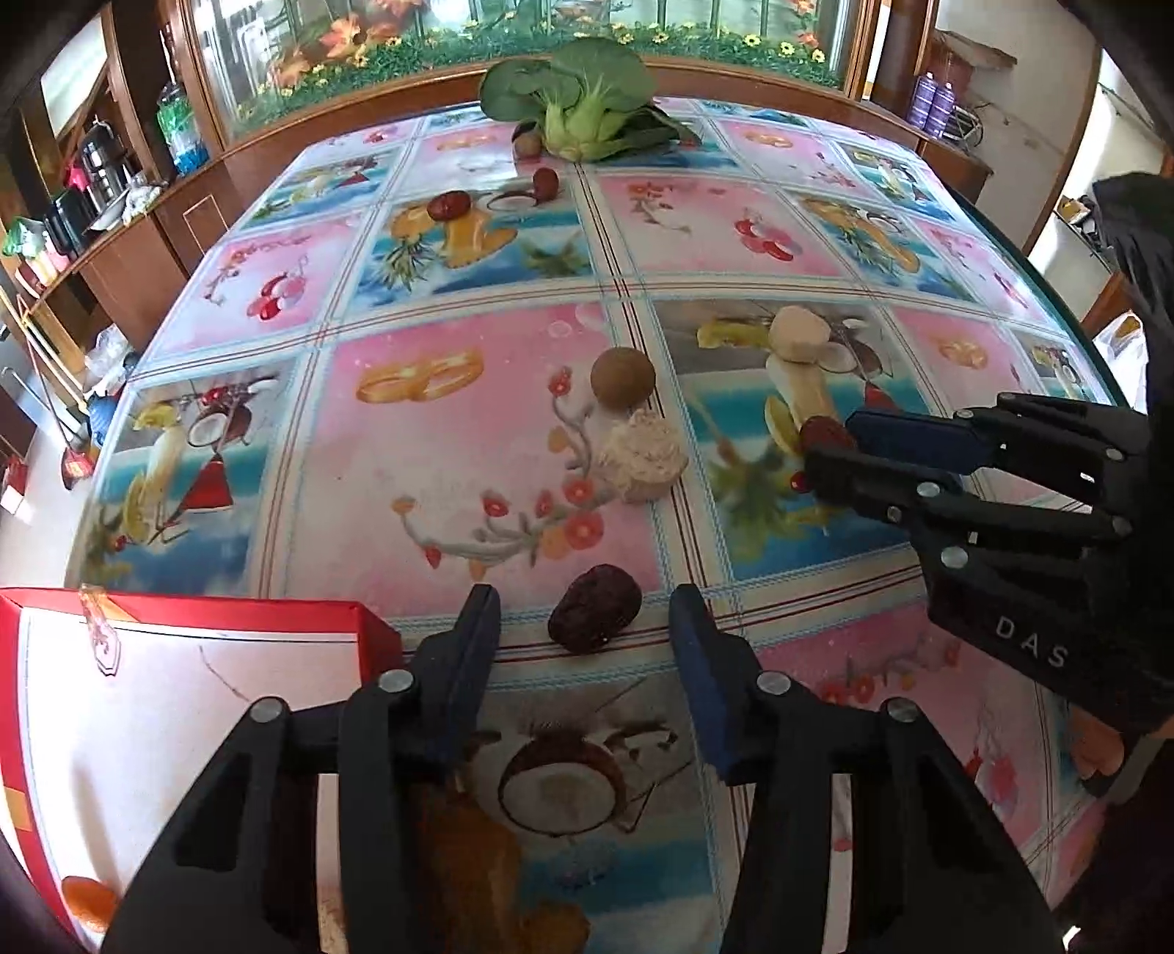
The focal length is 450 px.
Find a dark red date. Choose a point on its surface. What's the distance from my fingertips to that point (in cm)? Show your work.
Where the fingertips would meet: at (581, 601), depth ~ 13.1 cm
Dark red date: at (595, 607), depth ~ 11.3 cm
Forward = object depth - fingertip depth = 11.3 - 13.1 = -1.8 cm
Right of the fingertips ~ 0.4 cm
Down from the fingertips ~ -0.3 cm
Distance = sqrt(forward**2 + right**2 + down**2) = sqrt((-1.8)**2 + 0.4**2 + (-0.3)**2) = 1.9 cm
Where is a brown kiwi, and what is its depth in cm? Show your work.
Location: (623, 376)
Edge pixels: (589, 379), (655, 382)
Apparent span = sqrt((655 - 589)**2 + (382 - 379)**2) = 66 px
Actual span ~ 2.3 cm
Distance = focal length * actual span / apparent span = 450 * 2.3 / 66 = 15.7 cm
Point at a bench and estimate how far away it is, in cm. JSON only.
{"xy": [454, 470], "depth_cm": 14.8}
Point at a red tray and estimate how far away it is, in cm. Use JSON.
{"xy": [219, 611], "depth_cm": 8.9}
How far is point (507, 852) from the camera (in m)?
0.090
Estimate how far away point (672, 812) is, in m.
0.096
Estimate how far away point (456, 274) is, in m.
0.201
